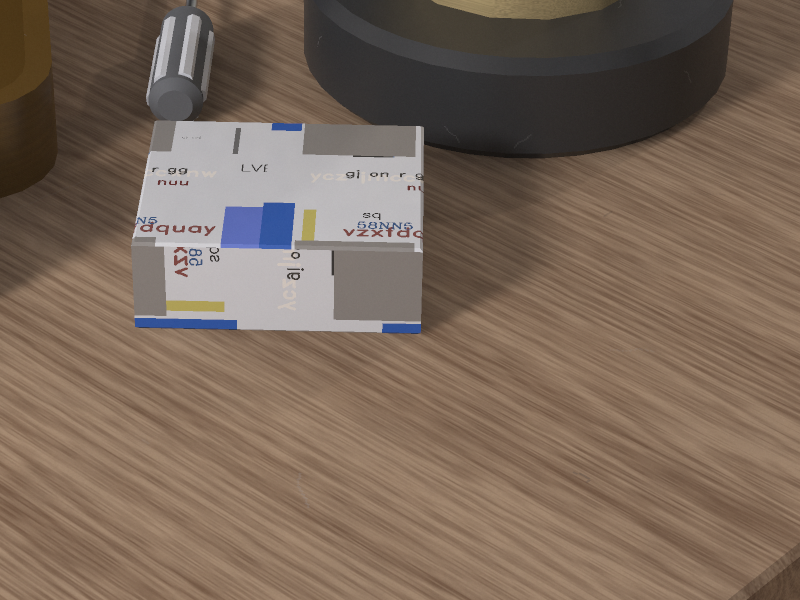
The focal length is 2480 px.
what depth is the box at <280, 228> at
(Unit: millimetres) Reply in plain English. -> 676 mm from the camera.
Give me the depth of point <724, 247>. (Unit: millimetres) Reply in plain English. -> 724 mm.
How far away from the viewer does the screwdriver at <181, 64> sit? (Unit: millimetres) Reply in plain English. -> The screwdriver at <181, 64> sits about 774 mm away.
